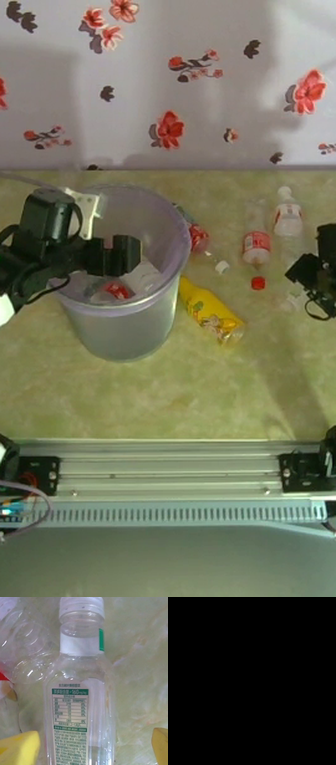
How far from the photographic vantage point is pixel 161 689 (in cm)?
13.6

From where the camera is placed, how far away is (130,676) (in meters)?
0.15

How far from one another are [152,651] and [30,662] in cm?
14.7

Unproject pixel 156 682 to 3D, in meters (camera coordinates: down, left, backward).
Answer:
(0.001, -0.072, -0.138)

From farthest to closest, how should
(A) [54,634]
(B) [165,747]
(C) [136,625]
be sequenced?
(A) [54,634] > (C) [136,625] > (B) [165,747]

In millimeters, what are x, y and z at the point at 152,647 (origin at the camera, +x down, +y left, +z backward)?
(-33, -68, -138)

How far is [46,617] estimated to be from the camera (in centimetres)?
17.8

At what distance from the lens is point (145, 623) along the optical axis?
0.455 feet

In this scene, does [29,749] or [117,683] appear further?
[117,683]

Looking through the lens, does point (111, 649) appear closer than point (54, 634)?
Yes

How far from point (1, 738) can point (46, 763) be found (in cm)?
7.7

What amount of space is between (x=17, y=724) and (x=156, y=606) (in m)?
0.22

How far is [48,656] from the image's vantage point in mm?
180

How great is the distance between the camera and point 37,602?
0.597 feet

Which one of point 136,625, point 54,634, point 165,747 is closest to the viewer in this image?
point 165,747

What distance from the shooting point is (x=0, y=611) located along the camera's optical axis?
7.78 inches

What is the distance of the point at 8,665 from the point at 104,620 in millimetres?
142

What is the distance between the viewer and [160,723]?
0.14 meters

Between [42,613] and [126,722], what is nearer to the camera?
[126,722]

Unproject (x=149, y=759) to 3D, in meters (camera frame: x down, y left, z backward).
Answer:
(0.082, -0.068, -0.143)

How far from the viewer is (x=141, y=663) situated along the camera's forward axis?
14.2 centimetres

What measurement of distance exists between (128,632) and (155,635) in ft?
0.09

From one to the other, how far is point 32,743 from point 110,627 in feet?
0.42
